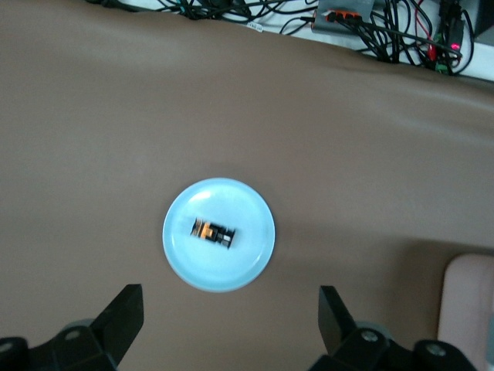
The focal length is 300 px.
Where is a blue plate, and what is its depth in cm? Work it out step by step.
Position in the image: (211, 267)
Edges: (219, 178), (219, 291)
Span in the image = 291 - 178 = 113 px
Physical span ≈ 18.8 cm
Depth = focal length · physical span / span in the image = 300 · 18.8 / 113 = 49.9 cm
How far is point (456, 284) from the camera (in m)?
0.49
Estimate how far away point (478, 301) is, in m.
0.43
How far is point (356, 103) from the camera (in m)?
0.54
